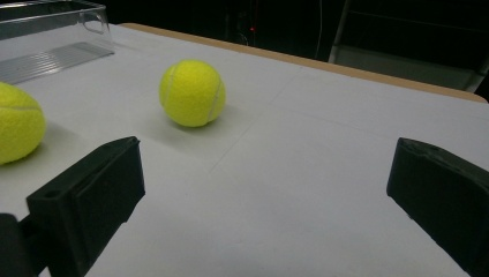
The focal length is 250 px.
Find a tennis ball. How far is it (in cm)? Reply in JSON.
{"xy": [193, 89], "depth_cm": 22.4}
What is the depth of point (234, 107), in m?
0.301
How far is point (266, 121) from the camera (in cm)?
28.1
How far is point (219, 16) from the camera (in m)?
1.433
